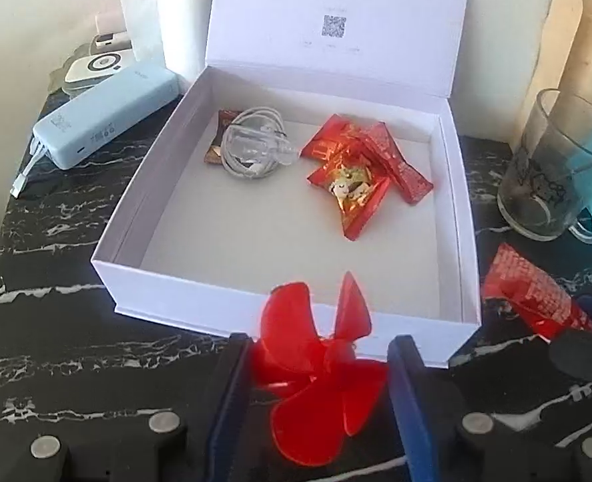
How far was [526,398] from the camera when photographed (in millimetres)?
232

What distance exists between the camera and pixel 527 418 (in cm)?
22.3

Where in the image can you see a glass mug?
[556,172]

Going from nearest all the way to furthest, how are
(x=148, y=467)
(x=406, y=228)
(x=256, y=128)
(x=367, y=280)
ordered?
(x=148, y=467), (x=367, y=280), (x=406, y=228), (x=256, y=128)

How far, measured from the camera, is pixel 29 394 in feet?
0.713

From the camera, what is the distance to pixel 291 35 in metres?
0.325

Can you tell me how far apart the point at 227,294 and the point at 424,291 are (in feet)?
0.471

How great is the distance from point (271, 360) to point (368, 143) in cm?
26.0

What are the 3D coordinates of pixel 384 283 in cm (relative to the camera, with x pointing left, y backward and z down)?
(-6.2, -28.2, 3.0)

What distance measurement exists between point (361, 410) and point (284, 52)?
1.020 ft

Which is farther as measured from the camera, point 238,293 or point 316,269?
point 316,269

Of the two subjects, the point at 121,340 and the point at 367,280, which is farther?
the point at 367,280

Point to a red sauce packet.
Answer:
(532, 295)

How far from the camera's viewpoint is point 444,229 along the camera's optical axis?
0.294m

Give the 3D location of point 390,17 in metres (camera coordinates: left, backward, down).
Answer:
(-0.078, -0.308, -0.191)

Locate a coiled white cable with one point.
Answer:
[250,142]

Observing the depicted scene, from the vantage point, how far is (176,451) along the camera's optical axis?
7.2 cm

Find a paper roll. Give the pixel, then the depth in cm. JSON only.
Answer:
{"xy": [183, 17], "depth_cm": 33.7}

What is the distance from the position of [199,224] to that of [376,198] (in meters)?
0.132

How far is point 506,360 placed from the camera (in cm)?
24.9

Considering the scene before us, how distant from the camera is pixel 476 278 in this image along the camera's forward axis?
0.721 ft

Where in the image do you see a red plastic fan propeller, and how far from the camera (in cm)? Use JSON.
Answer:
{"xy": [328, 378], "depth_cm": 10.2}

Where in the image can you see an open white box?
(122, 264)
